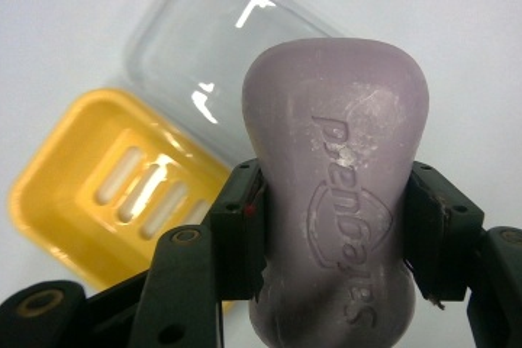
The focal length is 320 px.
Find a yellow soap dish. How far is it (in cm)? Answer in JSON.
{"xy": [110, 189], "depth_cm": 19.1}
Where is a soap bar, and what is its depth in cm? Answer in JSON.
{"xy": [342, 196], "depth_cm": 7.5}
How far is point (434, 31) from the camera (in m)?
0.19
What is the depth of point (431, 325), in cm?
20.2
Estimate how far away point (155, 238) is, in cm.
19.2
